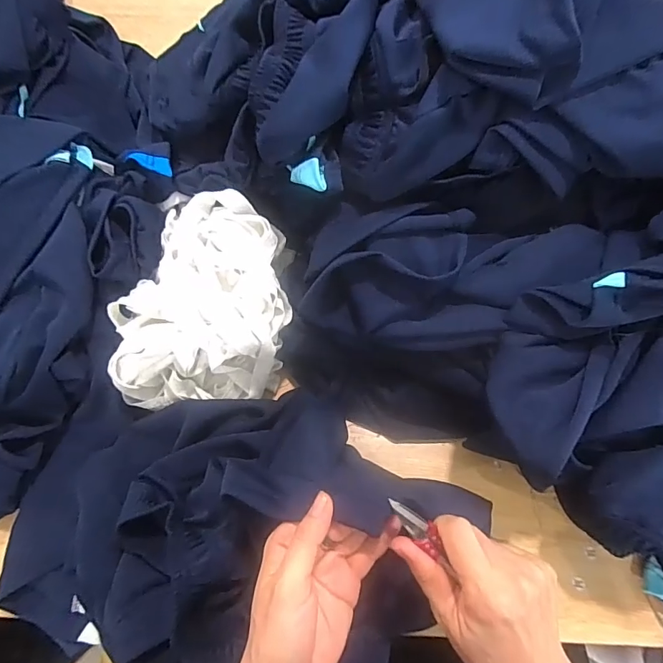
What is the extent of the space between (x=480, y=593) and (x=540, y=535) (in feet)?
0.712

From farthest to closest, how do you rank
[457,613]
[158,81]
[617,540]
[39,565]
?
[158,81]
[39,565]
[617,540]
[457,613]

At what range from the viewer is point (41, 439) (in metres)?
0.439

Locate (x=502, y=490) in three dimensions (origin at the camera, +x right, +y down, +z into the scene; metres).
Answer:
(0.175, 0.163, 0.453)

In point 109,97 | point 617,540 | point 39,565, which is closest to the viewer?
point 617,540

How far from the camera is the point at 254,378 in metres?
0.461

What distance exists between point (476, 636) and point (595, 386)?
0.187 meters

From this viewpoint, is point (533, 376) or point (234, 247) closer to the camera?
point (533, 376)

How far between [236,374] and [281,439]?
82 millimetres

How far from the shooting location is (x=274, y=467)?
421mm

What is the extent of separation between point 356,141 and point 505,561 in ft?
1.127

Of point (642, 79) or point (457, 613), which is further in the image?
point (642, 79)

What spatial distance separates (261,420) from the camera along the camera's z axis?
45.5 centimetres

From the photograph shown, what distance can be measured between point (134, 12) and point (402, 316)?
31.90 inches

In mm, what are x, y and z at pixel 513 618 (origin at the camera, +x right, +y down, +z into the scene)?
(105, 165, 255)

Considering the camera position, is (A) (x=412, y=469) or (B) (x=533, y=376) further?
(A) (x=412, y=469)

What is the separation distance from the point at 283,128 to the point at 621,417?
1.159 feet

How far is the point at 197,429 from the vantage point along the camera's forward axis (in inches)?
17.52

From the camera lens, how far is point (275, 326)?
43.0 cm

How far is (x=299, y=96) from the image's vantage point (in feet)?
1.221

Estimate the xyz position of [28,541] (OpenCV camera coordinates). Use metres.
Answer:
(-0.290, 0.201, 0.423)

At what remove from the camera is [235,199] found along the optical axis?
45.8 cm

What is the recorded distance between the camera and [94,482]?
0.405m
